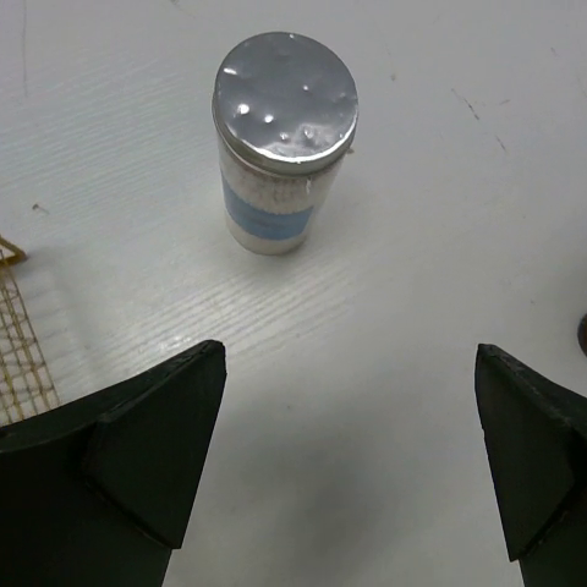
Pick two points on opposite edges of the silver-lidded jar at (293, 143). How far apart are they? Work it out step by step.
Real span ~ 5.3 cm
Edge pixels: (218, 143), (351, 143)
Span in the image = 351 - 218 = 133 px
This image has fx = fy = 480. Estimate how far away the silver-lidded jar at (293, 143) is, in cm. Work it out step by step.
Depth = focal length * real span / span in the image = 480 * 5.3 / 133 = 19.1 cm
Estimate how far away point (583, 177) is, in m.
0.402
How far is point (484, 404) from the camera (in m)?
0.136
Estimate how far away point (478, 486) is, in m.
0.339
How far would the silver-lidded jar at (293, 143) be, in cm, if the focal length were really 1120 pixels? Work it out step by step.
Depth = focal length * real span / span in the image = 1120 * 5.3 / 133 = 44.6 cm
